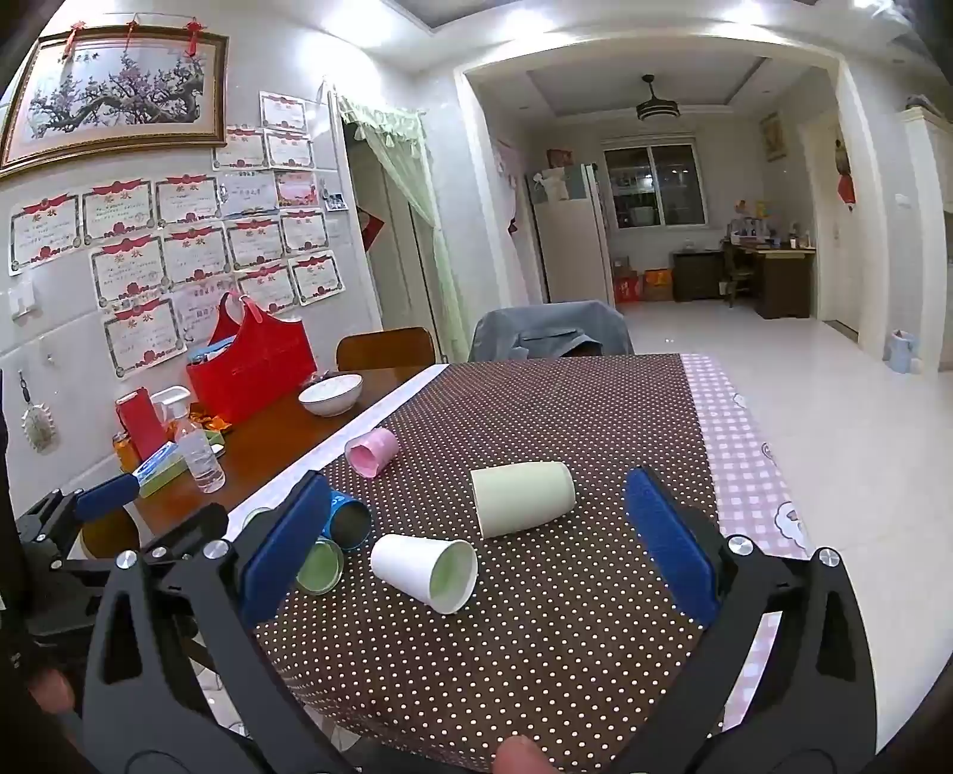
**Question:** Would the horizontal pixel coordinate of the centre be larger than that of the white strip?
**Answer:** yes

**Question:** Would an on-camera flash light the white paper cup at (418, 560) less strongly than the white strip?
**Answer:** no

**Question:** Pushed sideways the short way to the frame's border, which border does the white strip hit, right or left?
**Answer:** left

